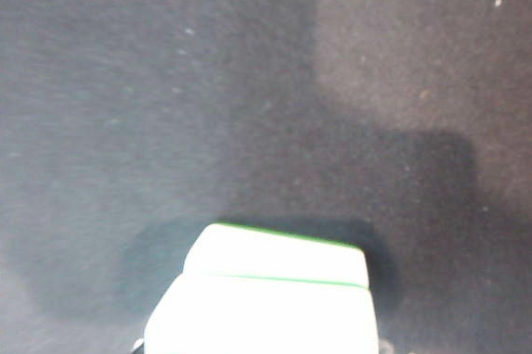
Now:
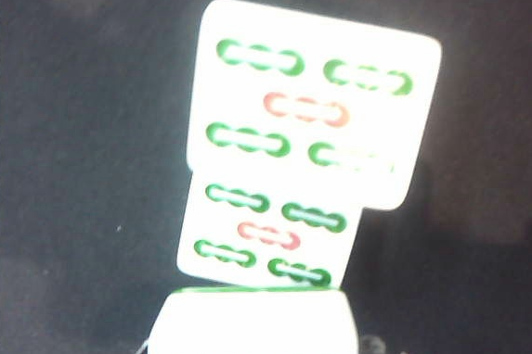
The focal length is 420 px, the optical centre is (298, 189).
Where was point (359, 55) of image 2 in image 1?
[286, 344]
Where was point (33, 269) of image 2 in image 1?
out of view
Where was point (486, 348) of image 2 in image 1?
out of view
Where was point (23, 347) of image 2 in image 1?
out of view
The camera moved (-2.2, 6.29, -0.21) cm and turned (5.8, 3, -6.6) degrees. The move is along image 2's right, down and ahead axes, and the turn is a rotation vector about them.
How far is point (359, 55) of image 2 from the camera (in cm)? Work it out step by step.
Match in image 1: (286, 344)
Lens distortion: small
With the camera's turn undone = (286, 344) rotated by (-5.8, -3, 6.6) degrees = (242, 391)
Disparity in y = 391 - 55 = 336 px
Pixels from centre = 391 - 189 = 202 px
Depth = (focal length · move down - pixels from centre · move ahead) / disparity = (420 · 6.29 - 202 · (-0.21)) / 336 = (2641.8 - (-42.42)) / 336 = 2684.22 / 336 = 8.0 cm
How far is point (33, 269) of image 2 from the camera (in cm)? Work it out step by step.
Match in image 1: out of view, so can't triangulate
Depth ≈ 13.8 cm
